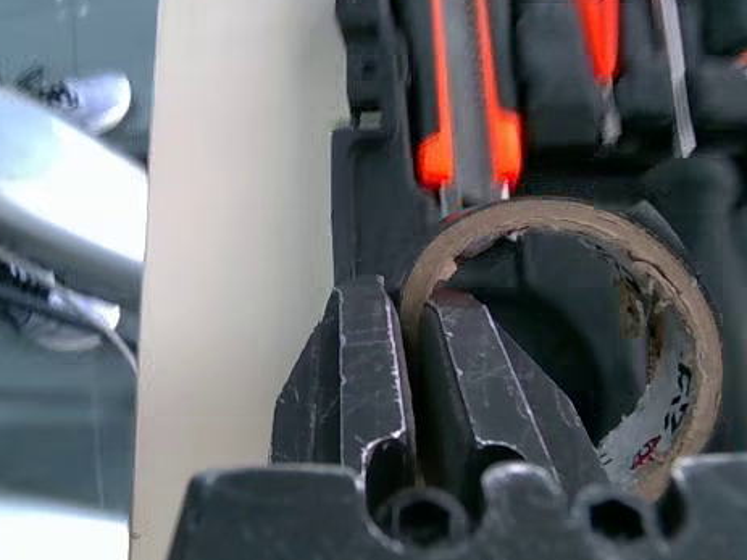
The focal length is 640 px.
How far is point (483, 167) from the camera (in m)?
0.18
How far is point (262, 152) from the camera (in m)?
0.21
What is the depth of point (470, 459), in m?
0.06
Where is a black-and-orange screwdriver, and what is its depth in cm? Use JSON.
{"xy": [431, 25], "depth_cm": 18.9}
